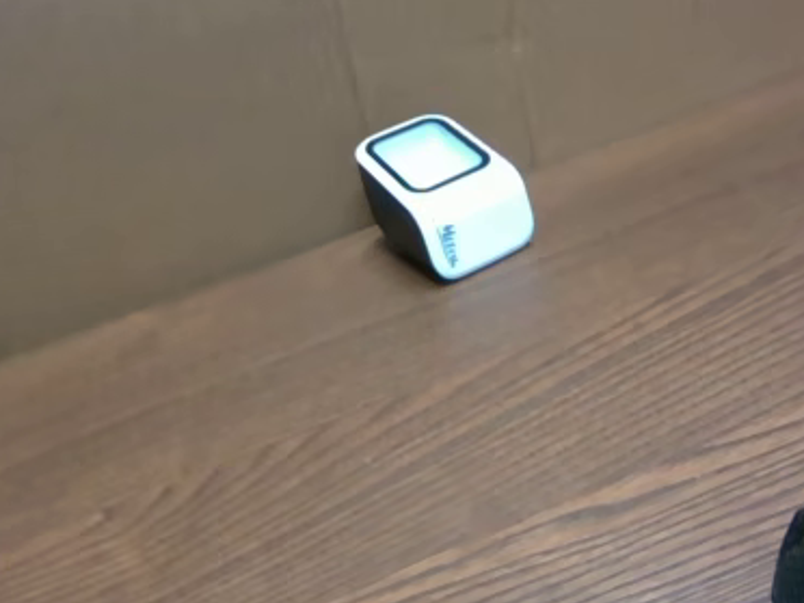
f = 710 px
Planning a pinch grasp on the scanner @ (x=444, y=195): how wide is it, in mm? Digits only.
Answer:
110
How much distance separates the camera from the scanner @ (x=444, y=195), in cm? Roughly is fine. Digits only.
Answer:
50
